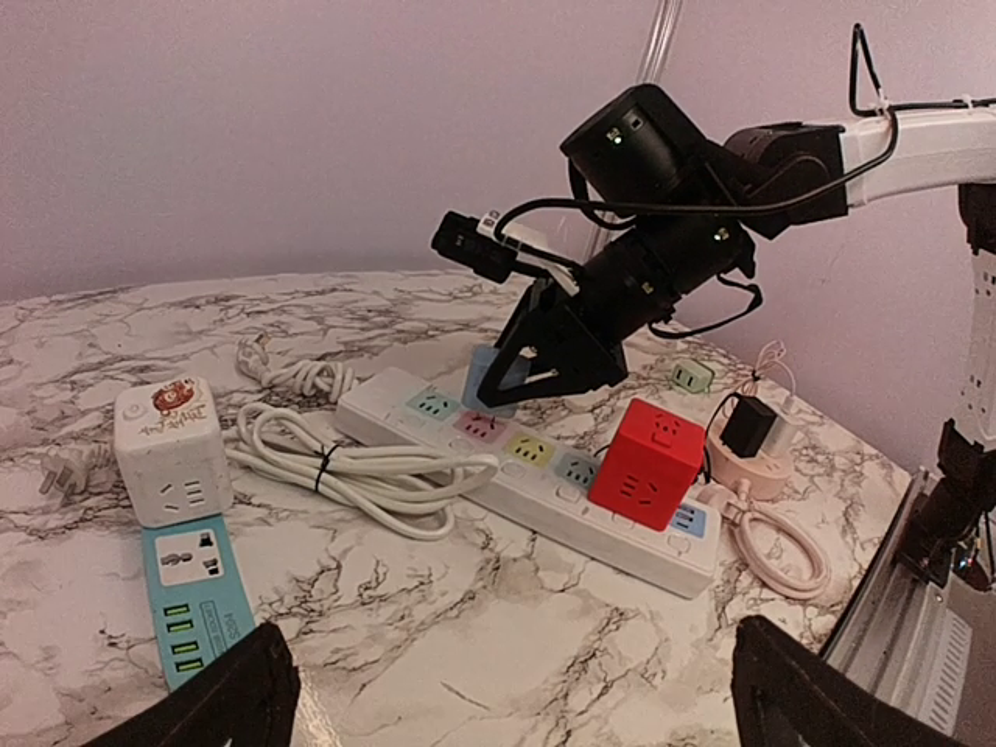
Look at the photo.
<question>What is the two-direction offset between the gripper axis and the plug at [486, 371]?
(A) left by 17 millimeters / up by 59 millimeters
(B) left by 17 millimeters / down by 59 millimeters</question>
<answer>(B)</answer>
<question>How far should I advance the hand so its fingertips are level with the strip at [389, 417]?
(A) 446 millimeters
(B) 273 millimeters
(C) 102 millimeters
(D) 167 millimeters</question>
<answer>(B)</answer>
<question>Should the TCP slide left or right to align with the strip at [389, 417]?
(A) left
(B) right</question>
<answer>(A)</answer>
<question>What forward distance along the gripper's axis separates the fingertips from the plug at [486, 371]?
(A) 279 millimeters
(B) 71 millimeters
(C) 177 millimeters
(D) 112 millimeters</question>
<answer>(A)</answer>
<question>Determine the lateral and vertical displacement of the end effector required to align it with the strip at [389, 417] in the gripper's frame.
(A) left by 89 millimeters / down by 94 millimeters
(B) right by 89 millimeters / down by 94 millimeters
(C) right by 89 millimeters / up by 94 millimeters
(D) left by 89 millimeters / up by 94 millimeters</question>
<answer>(A)</answer>
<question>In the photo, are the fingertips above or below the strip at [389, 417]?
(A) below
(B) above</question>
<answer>(A)</answer>
